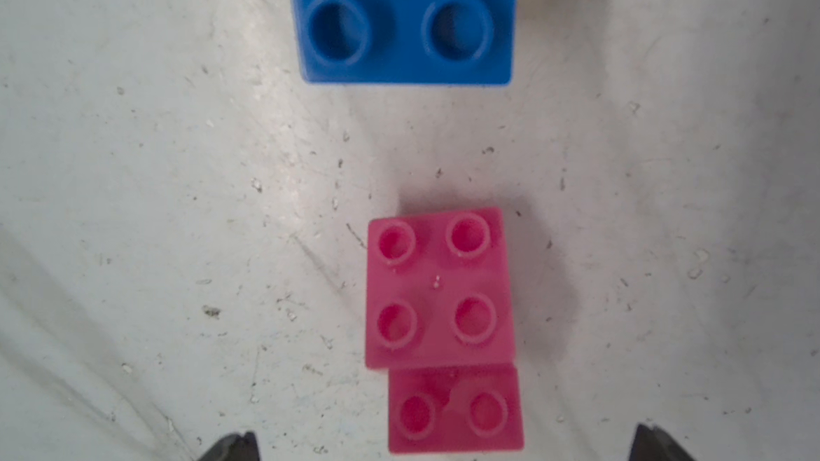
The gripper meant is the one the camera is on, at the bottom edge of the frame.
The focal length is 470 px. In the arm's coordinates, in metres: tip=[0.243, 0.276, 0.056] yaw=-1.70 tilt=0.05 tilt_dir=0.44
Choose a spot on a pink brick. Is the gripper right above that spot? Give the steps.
Pink brick: at (455, 409)
Spot straight below the gripper: (442, 409)
Gap right in the image ≈ 0.003 m
Gap up in the image ≈ -0.001 m
Image right, in the arm's axes = (cos(yaw), sin(yaw)) = (cos(-1.70), sin(-1.70)) = (-0.129, -0.992)
Image up, in the arm's axes = (-sin(yaw), cos(yaw)) = (0.992, -0.129)
Move = gap right × image right + gap up × image up = 0.003 × (-0.129, -0.992) + (-0.001) × (0.992, -0.129) = (-0.001, -0.003) m
Goal = tip + move = (0.243, 0.276) + (-0.001, -0.003) = (0.242, 0.273) m
Length of the move = √((-0.001)² + (-0.003)²) = 0.003 m
Lined up (within 0.02 m)? 0.003 < 0.02, so yes
